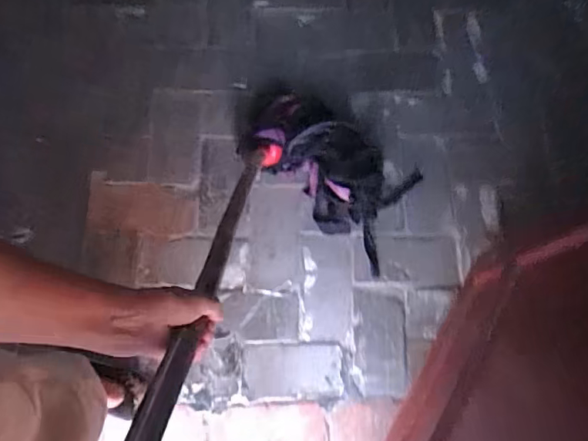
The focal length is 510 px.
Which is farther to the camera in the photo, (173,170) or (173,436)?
(173,170)

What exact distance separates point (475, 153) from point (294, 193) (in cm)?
46.7

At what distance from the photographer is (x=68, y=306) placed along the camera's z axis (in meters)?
0.393

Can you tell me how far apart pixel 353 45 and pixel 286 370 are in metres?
0.848

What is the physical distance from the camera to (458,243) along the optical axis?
1174 millimetres

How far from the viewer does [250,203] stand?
1.158 meters

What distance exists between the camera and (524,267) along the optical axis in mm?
818

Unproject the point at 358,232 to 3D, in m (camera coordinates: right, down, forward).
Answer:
(0.148, 0.027, 1.166)

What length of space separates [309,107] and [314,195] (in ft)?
0.652

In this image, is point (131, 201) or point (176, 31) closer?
point (131, 201)

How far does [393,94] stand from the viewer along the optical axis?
4.229 feet

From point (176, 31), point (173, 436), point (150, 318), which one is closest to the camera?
point (150, 318)

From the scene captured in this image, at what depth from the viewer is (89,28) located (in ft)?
4.410

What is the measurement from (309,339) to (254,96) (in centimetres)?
58.5

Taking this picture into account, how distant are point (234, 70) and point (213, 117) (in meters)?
0.309

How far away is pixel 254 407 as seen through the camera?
106.0 cm

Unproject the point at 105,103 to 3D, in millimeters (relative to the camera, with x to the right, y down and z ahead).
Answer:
(-462, -287, 1252)

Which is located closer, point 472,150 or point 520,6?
point 472,150

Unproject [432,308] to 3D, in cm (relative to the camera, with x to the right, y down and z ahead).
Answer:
(30.8, 19.6, 113.3)

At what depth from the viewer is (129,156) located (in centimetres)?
121.8

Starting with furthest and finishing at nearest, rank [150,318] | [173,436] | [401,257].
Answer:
[401,257], [173,436], [150,318]

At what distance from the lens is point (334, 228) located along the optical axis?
1.164 metres

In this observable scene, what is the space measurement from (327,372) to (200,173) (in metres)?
0.539
